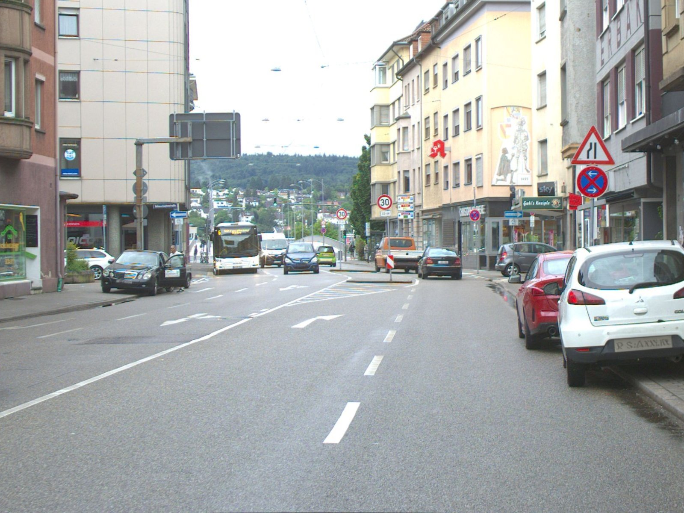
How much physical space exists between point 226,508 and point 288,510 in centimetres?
37

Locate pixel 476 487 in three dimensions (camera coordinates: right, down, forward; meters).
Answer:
(0.86, 1.47, 9.39)

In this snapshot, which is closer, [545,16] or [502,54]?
[545,16]

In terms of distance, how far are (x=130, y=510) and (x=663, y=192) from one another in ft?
85.4

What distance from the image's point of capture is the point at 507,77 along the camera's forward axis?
76.7 metres

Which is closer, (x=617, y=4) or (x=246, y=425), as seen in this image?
(x=246, y=425)

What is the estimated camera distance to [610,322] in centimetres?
1552

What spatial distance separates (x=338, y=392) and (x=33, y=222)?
30.8m

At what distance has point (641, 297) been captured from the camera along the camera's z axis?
50.9 feet

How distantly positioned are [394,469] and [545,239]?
6523cm

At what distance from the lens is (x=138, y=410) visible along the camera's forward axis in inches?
534

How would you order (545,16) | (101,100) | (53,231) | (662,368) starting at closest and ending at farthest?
(662,368), (53,231), (545,16), (101,100)

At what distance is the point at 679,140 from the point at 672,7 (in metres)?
5.98

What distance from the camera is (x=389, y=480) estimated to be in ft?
31.4

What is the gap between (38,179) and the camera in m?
43.3

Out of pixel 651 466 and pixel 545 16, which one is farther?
pixel 545 16

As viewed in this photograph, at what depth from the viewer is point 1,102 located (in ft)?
131

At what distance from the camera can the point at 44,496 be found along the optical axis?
889 centimetres

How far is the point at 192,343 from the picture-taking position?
23.0 meters

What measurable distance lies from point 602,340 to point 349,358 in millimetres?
5231

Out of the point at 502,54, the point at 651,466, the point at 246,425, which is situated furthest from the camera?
the point at 502,54

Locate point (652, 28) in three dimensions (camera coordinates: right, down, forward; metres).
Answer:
(6.56, -4.78, 31.01)

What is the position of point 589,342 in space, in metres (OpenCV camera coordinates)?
(2.62, 0.90, 15.56)
